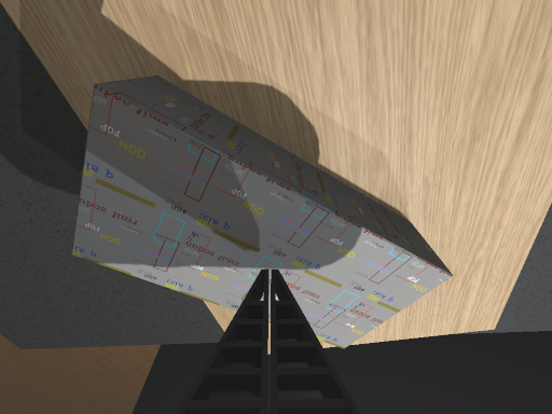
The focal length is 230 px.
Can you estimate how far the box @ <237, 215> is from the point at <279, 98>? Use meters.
0.072 m.
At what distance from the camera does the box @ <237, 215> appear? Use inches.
4.4 in.
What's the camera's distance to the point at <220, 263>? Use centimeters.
13.1 cm.
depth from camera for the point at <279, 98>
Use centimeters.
13.3 cm.
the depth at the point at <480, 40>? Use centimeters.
11.7 cm.
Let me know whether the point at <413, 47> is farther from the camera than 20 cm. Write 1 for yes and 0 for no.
0
